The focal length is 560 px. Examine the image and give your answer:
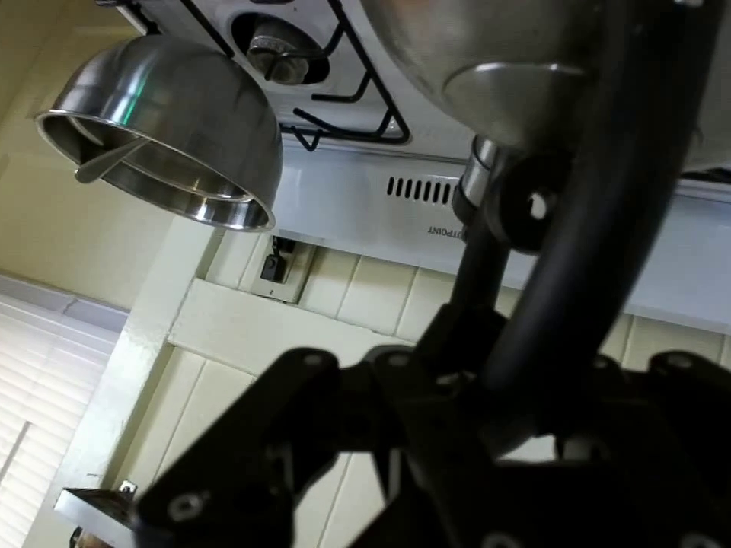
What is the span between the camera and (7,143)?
1.325 m

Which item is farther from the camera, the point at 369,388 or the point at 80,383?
the point at 80,383

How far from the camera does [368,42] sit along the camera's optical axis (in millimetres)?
452

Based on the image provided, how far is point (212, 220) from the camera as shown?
0.590 meters

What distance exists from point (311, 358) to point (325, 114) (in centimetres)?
46.5

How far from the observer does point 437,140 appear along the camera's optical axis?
1.829 ft

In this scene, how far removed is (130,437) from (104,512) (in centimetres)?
13.8

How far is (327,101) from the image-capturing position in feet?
1.653

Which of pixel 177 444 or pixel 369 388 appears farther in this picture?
pixel 177 444

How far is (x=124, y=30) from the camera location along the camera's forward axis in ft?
4.308

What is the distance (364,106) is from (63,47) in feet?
3.945

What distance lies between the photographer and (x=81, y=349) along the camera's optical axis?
3.121 feet

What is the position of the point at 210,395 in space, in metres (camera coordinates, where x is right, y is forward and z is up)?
(-0.203, 0.730, -0.159)

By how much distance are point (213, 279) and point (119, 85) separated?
1.355ft

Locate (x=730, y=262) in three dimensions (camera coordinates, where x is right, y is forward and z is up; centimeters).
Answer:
(30.8, 47.6, 0.9)

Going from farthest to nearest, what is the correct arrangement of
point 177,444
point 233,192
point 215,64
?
point 177,444
point 233,192
point 215,64

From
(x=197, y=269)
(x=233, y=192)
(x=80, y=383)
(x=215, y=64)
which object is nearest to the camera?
(x=215, y=64)

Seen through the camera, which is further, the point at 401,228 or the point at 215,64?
the point at 401,228

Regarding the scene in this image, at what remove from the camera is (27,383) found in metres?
0.972

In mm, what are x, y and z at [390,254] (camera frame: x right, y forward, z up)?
(27, 612, 21)

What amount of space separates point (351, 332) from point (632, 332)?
0.311 m

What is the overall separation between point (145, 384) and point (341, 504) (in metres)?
0.323

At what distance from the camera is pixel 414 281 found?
0.686 m
